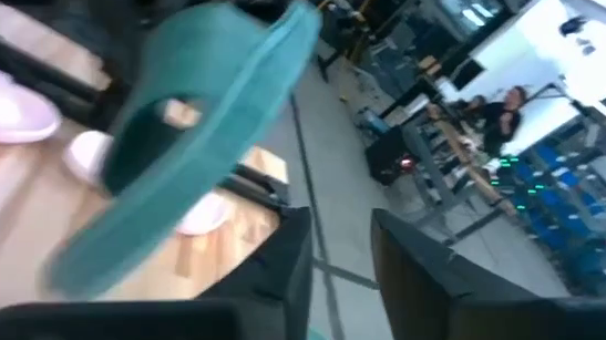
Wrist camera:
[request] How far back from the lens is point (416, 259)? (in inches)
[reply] roughly 2.9 in
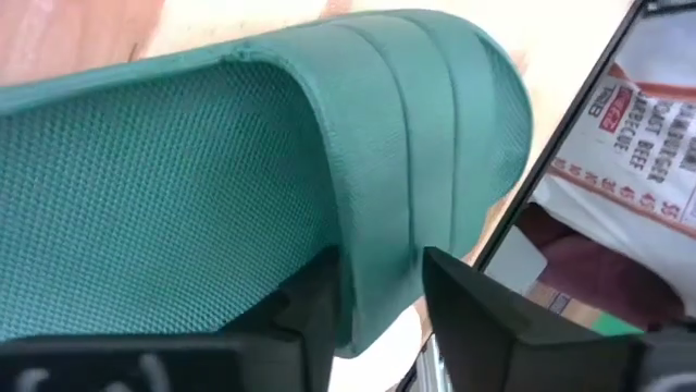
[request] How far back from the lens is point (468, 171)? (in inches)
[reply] roughly 4.9 in
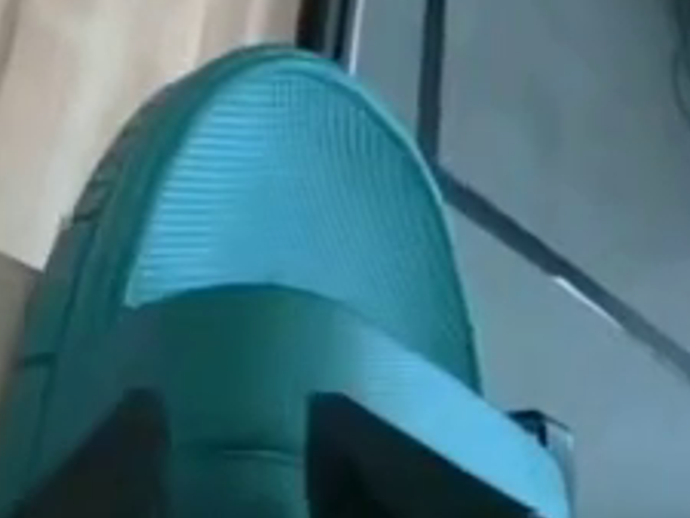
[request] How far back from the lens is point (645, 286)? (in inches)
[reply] roughly 107.1 in
